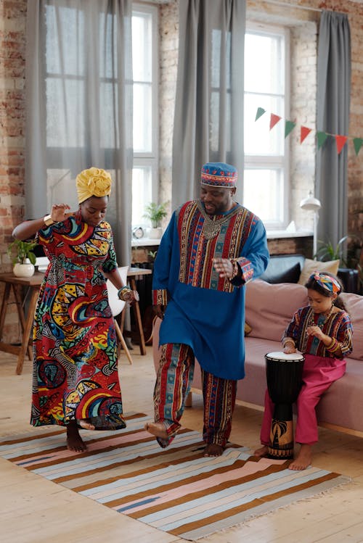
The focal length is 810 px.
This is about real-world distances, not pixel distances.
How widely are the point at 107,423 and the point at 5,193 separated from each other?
296cm

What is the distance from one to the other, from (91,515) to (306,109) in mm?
6187

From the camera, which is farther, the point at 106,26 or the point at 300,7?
the point at 300,7

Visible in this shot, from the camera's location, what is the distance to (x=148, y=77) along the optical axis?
743cm

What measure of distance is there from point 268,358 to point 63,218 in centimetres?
119

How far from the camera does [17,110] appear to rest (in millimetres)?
6324

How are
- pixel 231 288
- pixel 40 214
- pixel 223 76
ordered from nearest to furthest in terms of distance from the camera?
pixel 231 288 → pixel 40 214 → pixel 223 76

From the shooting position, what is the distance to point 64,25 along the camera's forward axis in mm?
6371

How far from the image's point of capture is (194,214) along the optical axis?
12.9 feet

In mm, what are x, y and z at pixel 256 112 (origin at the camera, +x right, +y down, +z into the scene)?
(752, -1591, 8094)

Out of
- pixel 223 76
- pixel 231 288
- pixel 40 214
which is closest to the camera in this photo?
pixel 231 288

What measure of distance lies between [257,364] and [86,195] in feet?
4.31

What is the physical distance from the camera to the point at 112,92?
22.1 ft

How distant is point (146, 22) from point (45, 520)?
5.35m

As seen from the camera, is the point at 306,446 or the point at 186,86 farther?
the point at 186,86

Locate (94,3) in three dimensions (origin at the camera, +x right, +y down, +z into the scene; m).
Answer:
(-0.70, -2.16, 6.51)

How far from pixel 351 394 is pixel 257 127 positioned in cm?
501

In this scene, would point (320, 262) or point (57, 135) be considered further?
point (320, 262)

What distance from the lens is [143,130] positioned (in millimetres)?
7488

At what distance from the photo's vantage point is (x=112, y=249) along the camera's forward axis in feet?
13.2

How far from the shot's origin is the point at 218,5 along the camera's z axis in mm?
7355

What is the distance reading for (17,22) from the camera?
20.4ft

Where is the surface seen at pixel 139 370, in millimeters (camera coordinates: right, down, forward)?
(-310, 734, 6012)
